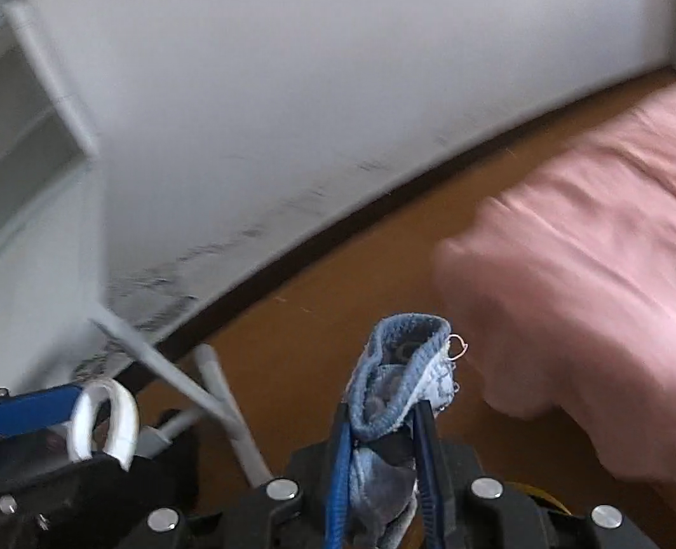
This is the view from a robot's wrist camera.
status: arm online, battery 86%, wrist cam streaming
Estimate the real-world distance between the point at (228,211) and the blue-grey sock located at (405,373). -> 88.8cm
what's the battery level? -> The battery is at 86%.
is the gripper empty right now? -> No, it's holding a piece of blue-grey fabric.
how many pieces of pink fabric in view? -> Just one
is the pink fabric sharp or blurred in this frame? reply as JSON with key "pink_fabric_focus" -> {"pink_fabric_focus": "blurred"}
